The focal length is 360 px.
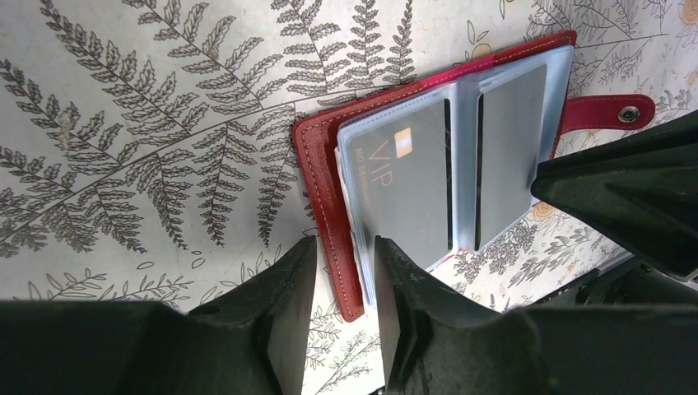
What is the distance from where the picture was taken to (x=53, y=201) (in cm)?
9.9

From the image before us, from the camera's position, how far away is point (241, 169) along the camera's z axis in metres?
0.124

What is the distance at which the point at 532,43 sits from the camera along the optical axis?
0.562 ft

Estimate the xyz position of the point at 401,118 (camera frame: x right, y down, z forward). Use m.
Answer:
(0.020, -0.033, 0.140)

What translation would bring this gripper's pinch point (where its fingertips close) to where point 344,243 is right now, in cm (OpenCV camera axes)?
(-0.1, 0.0, 0.5)

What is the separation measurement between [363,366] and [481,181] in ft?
0.412

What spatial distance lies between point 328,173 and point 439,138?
0.177 feet

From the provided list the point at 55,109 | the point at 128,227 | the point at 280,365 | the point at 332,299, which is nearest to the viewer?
the point at 280,365

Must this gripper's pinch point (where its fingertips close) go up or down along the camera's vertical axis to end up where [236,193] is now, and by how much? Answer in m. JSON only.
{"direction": "up", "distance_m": 0.021}

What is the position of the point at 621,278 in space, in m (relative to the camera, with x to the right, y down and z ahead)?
(0.283, 0.081, 0.367)

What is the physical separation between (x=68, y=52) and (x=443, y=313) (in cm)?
11.0

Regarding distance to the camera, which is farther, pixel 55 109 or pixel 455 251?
pixel 455 251

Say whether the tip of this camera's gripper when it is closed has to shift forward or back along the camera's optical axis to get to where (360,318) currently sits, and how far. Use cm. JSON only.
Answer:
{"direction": "forward", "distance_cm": 3.9}

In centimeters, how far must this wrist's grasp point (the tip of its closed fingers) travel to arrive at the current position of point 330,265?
1.4

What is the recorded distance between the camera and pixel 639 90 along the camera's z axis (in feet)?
0.826

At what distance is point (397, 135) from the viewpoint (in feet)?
0.463

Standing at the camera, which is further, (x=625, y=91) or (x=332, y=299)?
(x=625, y=91)

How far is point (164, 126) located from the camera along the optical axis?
0.348ft

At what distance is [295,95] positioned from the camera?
4.86 inches

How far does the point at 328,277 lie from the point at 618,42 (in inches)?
8.84

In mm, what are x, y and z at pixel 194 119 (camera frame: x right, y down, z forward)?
(-49, -25, 110)

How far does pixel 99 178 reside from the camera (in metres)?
0.103

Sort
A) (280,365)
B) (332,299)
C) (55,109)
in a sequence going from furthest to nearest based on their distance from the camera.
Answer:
(332,299) > (55,109) > (280,365)

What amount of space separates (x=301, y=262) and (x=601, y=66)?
0.732 feet

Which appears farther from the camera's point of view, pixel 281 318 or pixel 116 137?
pixel 116 137

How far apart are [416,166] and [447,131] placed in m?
0.021

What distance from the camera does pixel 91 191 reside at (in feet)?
0.337
